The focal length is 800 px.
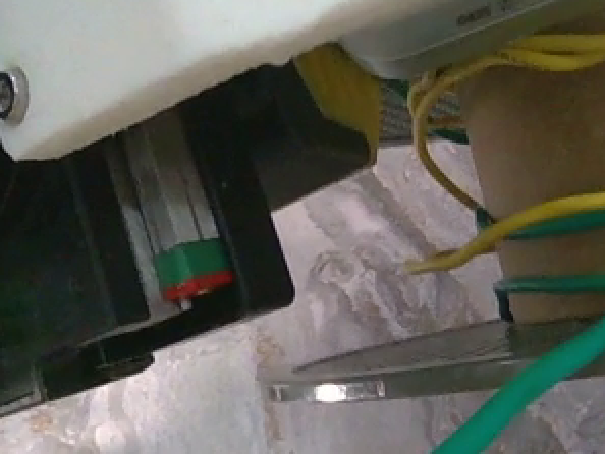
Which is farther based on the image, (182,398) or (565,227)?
(182,398)

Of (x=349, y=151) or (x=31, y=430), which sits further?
(x=31, y=430)

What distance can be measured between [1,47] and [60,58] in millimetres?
10

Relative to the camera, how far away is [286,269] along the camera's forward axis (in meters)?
0.096

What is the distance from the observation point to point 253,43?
0.213ft

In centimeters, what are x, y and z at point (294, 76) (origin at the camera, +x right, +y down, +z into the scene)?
(-0.1, -2.2, 11.8)

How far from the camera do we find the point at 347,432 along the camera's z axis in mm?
441

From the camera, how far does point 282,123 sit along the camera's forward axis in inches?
4.40

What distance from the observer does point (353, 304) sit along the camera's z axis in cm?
47.0

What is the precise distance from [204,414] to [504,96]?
37.4 cm

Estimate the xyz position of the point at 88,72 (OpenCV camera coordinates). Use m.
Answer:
(-0.020, -0.015, 0.075)

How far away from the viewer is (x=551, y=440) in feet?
1.290

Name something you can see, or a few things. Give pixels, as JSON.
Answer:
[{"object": "green cable", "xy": [473, 424]}]

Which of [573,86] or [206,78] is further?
[573,86]

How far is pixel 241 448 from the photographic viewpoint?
0.467 metres

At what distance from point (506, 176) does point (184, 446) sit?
0.374 m

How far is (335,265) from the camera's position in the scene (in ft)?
1.597

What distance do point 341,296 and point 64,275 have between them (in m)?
0.389
